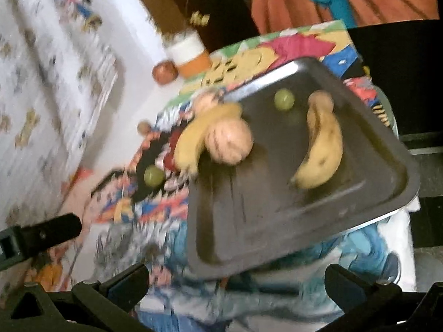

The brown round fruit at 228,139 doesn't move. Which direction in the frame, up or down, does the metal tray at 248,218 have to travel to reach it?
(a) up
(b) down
(a) up

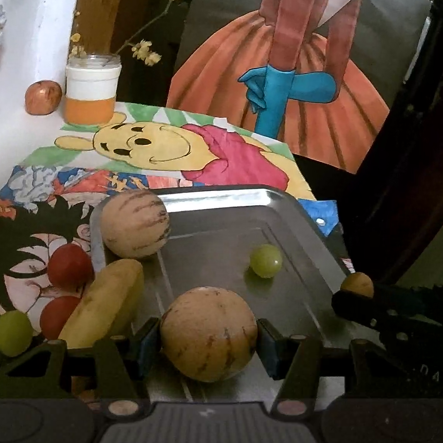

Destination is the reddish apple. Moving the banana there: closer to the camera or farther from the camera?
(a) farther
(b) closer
(a) farther

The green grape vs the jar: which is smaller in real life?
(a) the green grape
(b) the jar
(a) the green grape

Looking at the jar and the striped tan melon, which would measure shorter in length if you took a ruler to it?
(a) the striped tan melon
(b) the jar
(a) the striped tan melon

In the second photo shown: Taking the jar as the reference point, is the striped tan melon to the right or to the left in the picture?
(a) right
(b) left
(a) right

